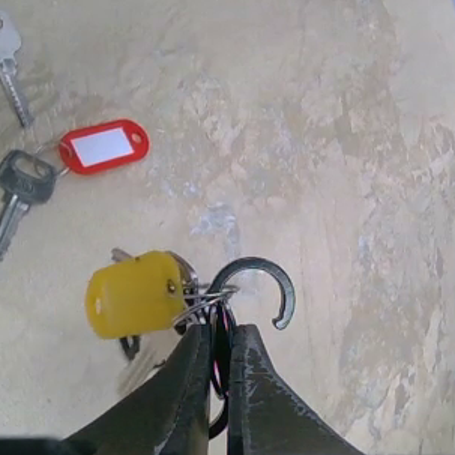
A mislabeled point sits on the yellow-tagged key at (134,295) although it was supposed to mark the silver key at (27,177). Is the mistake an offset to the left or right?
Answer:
right
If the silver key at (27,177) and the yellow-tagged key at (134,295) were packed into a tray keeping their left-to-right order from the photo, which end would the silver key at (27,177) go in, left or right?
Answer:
left
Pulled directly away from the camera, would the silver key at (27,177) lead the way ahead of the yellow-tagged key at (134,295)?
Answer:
yes
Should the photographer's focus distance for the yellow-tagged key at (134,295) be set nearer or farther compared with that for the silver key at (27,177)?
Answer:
nearer
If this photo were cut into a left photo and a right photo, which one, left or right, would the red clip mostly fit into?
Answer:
left
